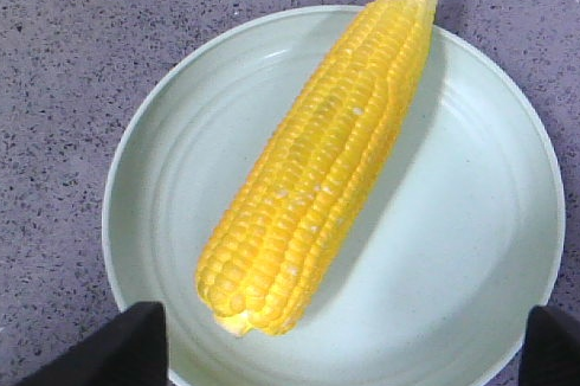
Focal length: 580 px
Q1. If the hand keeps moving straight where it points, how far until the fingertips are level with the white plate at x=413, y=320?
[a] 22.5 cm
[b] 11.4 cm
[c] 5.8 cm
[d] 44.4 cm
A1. [b] 11.4 cm

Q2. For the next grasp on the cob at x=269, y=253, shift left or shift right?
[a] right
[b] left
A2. [b] left

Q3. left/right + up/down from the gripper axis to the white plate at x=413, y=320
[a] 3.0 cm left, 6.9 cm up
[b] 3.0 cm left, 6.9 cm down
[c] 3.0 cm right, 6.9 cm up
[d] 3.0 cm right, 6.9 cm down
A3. [d] 3.0 cm right, 6.9 cm down

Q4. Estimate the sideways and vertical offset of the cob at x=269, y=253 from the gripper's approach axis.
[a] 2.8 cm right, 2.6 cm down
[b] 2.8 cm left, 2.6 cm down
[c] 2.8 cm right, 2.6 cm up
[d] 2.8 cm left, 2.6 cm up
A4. [b] 2.8 cm left, 2.6 cm down

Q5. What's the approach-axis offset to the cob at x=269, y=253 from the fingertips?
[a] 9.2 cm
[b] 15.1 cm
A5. [a] 9.2 cm

